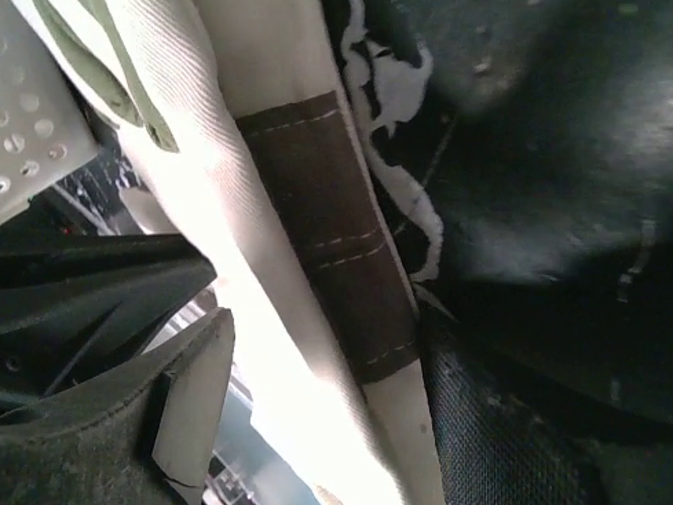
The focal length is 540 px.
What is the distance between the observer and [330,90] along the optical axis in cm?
11.3

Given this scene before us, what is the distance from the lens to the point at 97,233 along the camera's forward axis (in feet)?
1.548

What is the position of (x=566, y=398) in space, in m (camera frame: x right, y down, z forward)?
(0.036, 0.023, 0.084)

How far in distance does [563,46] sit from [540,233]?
37 millimetres

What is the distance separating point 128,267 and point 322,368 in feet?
0.352

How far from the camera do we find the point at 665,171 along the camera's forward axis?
0.257 feet

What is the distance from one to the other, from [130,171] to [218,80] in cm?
19.4

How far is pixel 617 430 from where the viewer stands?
6.5 centimetres

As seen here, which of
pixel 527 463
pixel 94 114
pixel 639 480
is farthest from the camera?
pixel 94 114

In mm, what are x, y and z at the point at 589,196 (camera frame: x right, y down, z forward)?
(42, -9, 90)

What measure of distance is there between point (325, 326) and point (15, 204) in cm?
22.1

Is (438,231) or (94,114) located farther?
(94,114)

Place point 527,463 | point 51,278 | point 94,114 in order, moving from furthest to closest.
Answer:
1. point 94,114
2. point 51,278
3. point 527,463

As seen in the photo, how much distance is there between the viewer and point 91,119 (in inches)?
10.97

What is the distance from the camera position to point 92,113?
27.0 centimetres

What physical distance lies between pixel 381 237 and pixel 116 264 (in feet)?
0.400

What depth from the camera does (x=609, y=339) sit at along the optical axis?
0.106 metres

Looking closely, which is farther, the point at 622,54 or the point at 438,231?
the point at 438,231

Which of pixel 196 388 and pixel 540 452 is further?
pixel 196 388

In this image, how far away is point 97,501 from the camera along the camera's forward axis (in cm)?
6.4

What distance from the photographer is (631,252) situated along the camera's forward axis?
0.298ft

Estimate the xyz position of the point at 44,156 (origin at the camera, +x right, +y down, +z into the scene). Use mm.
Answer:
(-150, -49, 274)

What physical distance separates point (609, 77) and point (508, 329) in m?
0.067
